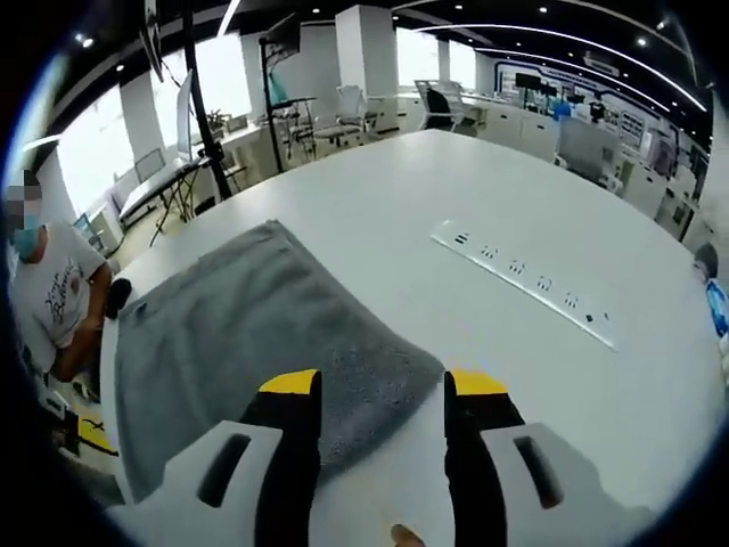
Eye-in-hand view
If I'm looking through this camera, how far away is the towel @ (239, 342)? 21.2 cm.
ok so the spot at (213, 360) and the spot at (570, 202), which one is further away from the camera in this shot The spot at (570, 202).
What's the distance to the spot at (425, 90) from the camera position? 182.3 cm.
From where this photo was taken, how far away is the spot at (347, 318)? 23.0 cm.
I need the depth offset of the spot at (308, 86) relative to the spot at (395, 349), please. 313.1 cm.
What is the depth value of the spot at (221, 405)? 15.9 cm.
